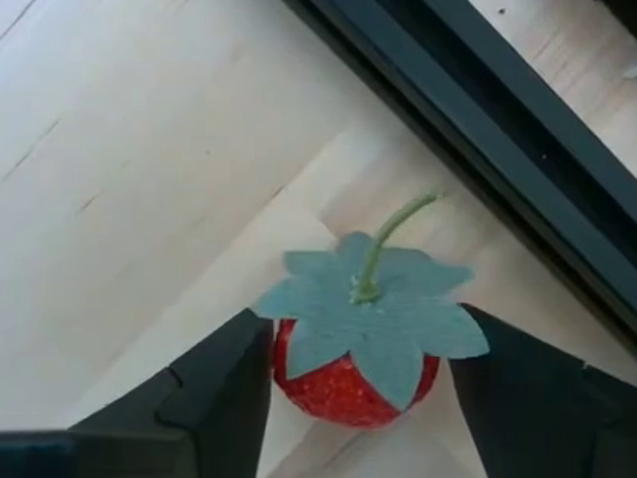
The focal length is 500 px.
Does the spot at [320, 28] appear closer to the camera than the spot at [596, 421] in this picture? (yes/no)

no

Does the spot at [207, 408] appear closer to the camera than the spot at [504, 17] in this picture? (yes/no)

yes

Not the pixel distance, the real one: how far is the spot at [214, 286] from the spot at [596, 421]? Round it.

0.08 meters

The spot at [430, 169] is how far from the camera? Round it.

0.12 meters

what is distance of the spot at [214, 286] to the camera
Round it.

0.12 meters

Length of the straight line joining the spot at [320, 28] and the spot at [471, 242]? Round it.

0.06 meters

